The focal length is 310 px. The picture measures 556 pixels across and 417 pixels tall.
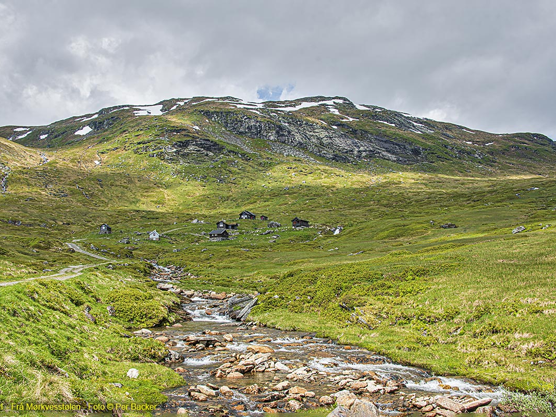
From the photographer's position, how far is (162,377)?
1871 cm

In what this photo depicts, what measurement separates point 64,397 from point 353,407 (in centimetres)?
1266

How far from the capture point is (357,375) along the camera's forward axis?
20.2 metres

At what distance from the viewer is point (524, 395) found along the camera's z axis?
16667mm

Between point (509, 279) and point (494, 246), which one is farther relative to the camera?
point (494, 246)

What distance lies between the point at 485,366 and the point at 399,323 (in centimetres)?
953

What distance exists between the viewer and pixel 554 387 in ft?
56.4

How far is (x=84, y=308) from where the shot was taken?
1080 inches

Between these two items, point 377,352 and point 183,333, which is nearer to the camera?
point 377,352

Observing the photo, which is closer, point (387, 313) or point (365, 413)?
point (365, 413)

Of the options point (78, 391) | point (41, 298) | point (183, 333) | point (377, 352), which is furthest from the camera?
point (183, 333)

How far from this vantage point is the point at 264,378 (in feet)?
64.9

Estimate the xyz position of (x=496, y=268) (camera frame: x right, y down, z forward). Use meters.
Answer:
(25.18, 7.01, 36.83)

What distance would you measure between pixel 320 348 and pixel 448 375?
9756mm

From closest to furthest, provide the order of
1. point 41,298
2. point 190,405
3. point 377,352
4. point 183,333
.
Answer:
1. point 190,405
2. point 41,298
3. point 377,352
4. point 183,333

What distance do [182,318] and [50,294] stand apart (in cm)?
1732

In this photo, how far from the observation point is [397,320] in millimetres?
30994

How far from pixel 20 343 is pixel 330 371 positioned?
58.4ft

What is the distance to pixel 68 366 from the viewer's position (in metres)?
15.3

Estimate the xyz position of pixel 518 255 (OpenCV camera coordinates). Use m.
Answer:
(30.95, 6.15, 41.25)

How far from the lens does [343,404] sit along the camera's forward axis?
1585 cm

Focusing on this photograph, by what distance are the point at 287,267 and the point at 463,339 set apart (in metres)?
47.8

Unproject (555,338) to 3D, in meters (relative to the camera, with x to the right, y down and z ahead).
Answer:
(18.43, 8.69, 21.36)
